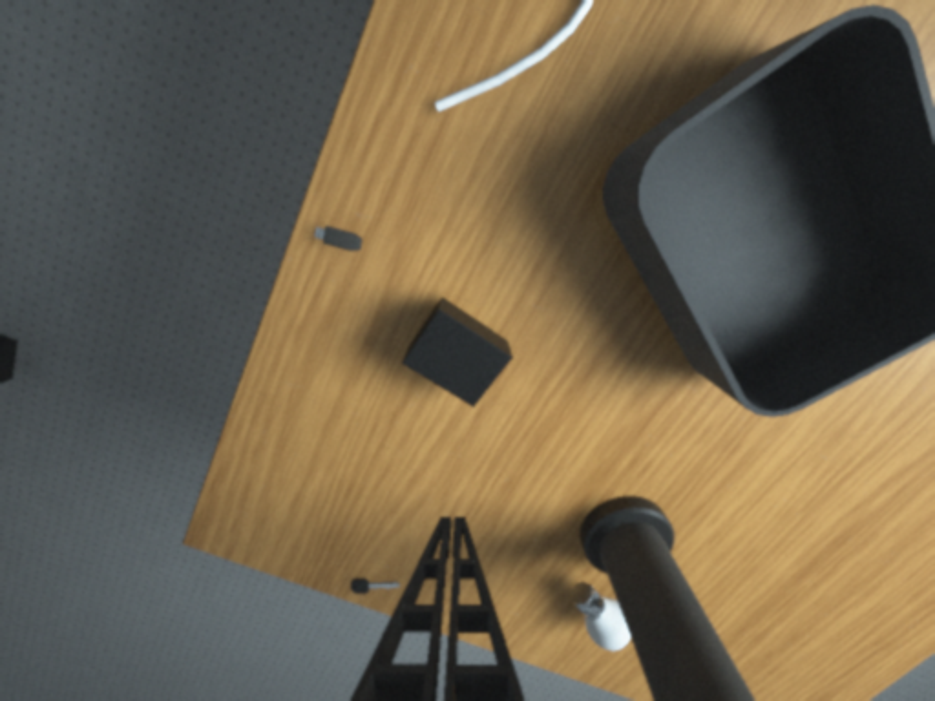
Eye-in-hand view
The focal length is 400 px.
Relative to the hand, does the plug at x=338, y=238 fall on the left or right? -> left
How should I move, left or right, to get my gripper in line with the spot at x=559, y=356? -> right
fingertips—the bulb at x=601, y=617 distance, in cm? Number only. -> 36.8
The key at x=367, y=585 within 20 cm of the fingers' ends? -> no
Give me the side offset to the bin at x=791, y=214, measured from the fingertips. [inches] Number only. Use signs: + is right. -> 9.7
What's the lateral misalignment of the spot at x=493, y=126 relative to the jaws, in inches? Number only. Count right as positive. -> 0.8
